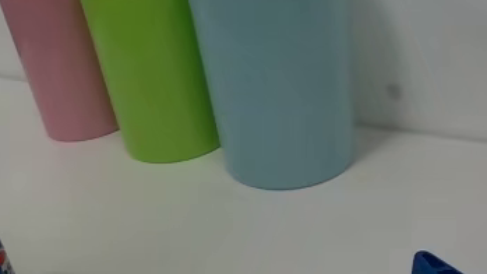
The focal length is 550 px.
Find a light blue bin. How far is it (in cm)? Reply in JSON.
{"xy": [274, 45], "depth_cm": 50.3}
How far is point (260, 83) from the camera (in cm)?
52.3
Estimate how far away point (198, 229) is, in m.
0.538
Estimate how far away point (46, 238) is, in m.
0.572
